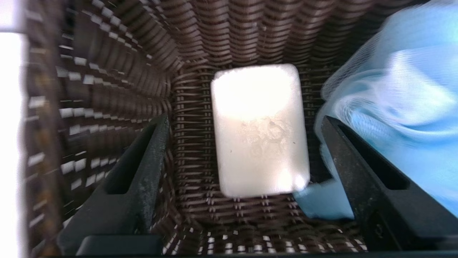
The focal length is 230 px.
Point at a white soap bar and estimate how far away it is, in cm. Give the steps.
Pixel: (258, 131)
Edges: (254, 66), (266, 195)
Size in the image = sqrt((266 - 254)**2 + (195 - 66)**2) = 130 px
Physical size ~ 10.3 cm
Depth = focal length * physical size / size in the image = 230 * 10.3 / 130 = 18.2 cm
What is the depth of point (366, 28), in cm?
15.2
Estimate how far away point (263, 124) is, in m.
0.182
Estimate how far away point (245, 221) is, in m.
0.183
